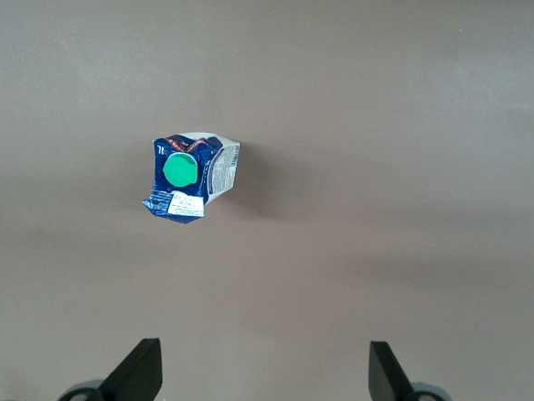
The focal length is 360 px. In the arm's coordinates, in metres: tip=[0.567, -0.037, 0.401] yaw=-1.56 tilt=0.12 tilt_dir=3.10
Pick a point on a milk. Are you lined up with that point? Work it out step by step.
Milk: at (191, 178)
Spot straight below the gripper: (284, 200)
Error right in the image: about -0.087 m
Error up in the image: about 0.056 m
Image right, in the arm's axes = (cos(yaw), sin(yaw)) = (cos(-1.56), sin(-1.56)) = (0.011, -1.000)
Image up, in the arm's axes = (-sin(yaw), cos(yaw)) = (1.000, 0.011)
Move = error right * image right + error up * image up = -0.087 * (0.011, -1.000) + 0.056 * (1.000, 0.011) = (0.055, 0.088) m
New position = tip + move = (0.567, -0.037) + (0.055, 0.088) = (0.622, 0.051) m
Length of the move = sqrt(0.055^2 + 0.088^2) = 0.104 m
Lined up (within 0.02 m)? 0.104 >= 0.02, so no
